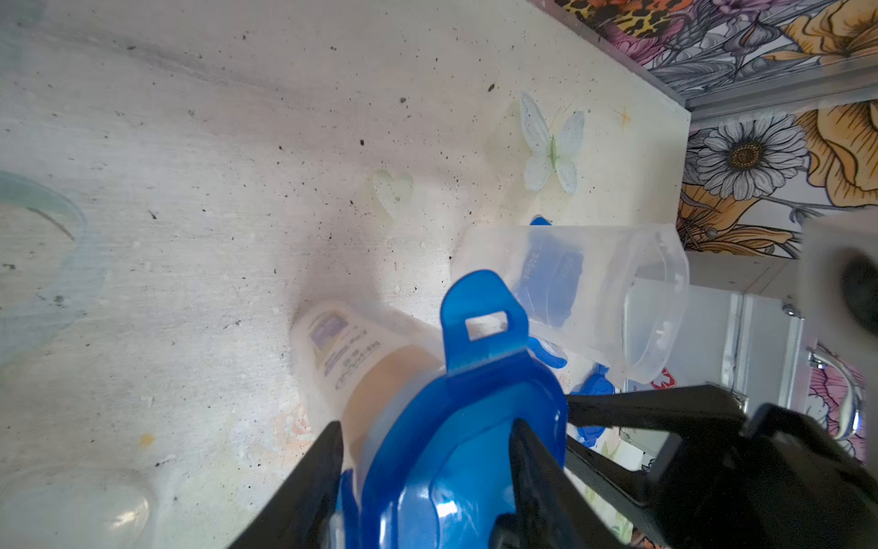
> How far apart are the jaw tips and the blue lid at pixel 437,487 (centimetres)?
About 1.2 centimetres
